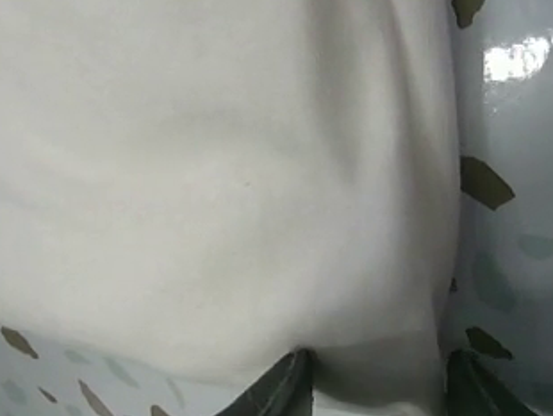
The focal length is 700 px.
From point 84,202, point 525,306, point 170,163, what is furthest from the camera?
point 84,202

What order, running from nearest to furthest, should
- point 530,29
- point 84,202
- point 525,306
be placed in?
point 530,29 → point 525,306 → point 84,202

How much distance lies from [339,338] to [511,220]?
40 millimetres

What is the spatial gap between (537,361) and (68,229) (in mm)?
115

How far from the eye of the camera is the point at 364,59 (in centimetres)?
11.1

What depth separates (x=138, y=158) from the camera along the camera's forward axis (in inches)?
5.96

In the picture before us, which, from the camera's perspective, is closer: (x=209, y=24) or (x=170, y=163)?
(x=209, y=24)

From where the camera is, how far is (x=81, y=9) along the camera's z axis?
139 mm

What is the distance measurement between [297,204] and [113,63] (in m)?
0.044

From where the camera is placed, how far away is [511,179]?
11.5 centimetres

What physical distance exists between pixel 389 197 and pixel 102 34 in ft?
0.204

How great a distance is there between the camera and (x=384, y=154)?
0.376 ft

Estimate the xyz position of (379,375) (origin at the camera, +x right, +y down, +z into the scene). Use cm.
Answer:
(2.0, 3.4, 13.8)

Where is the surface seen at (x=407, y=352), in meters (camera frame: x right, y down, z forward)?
(0.025, 0.028, 0.132)

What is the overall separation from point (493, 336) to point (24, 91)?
11.2cm

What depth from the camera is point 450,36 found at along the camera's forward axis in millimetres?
110

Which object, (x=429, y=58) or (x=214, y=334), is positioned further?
(x=214, y=334)

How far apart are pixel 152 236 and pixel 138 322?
27 millimetres

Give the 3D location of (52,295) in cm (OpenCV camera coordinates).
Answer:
(-5.9, 2.4, 19.8)

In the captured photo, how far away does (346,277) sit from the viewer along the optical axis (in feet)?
0.419

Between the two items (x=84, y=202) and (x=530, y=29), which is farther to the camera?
(x=84, y=202)

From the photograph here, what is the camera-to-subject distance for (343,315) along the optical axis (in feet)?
0.432

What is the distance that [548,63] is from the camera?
10.2 cm
